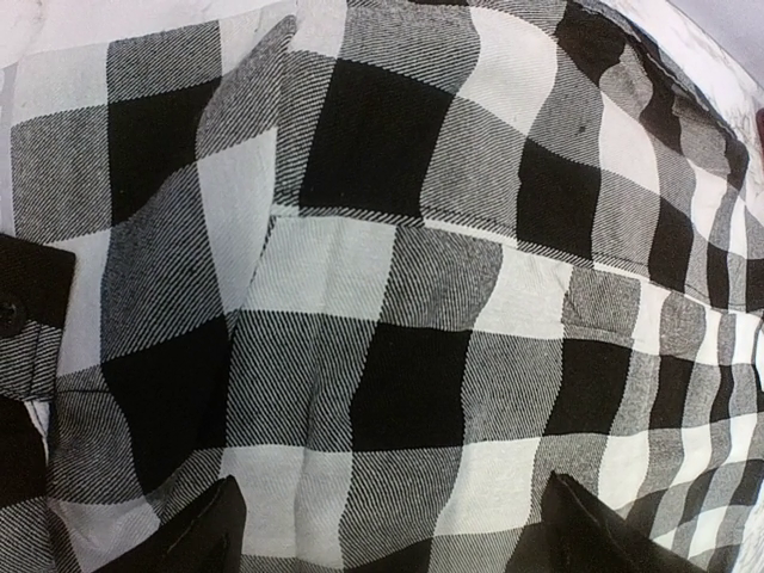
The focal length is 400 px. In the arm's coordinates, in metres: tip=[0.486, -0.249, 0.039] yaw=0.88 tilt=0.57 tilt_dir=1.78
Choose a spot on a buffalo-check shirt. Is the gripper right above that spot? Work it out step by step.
Buffalo-check shirt: pixel (386, 263)
Where the gripper would land: (362, 465)
Error right in the image ~ 0.007 m
Error up in the image ~ 0.063 m
Image right, in the arm's axes = (cos(yaw), sin(yaw)) = (cos(0.88), sin(0.88)) = (0.637, 0.771)
Image up, in the arm's axes = (-sin(yaw), cos(yaw)) = (-0.771, 0.637)
Move = error right * image right + error up * image up = 0.007 * (0.637, 0.771) + 0.063 * (-0.771, 0.637) = (-0.044, 0.046) m
Goal = tip + move = (0.486, -0.249) + (-0.044, 0.046) = (0.442, -0.203) m
Length of the move = sqrt((-0.044)**2 + 0.046**2) = 0.064 m
Lined up (within 0.02 m)? 0.064 >= 0.02, so no
